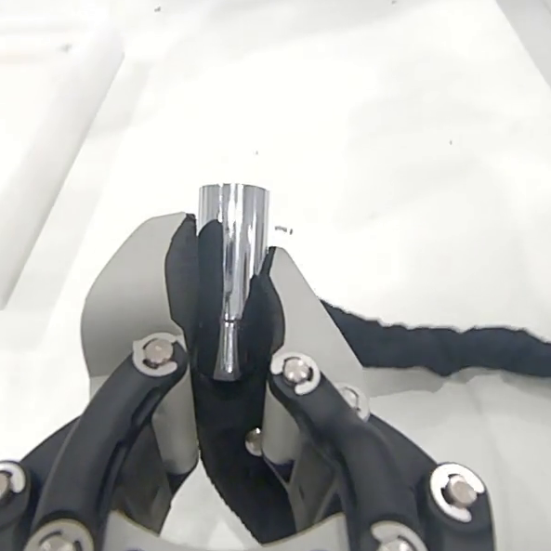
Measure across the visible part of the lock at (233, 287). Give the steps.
Real size ≈ 5.1 cm
Opposite edges: (233, 183), (233, 375)
Size in pixels = 375 - 183 = 192 px
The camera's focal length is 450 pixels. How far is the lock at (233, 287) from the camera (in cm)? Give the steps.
Distance = focal length × real size / size in pixels = 450 × 5.1 / 192 = 12.0 cm
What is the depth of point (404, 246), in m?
0.264
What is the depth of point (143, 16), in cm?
49.7
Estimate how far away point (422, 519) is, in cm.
7.1
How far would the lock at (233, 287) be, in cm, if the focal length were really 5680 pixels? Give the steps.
Distance = focal length × real size / size in pixels = 5680 × 5.1 / 192 = 150.9 cm
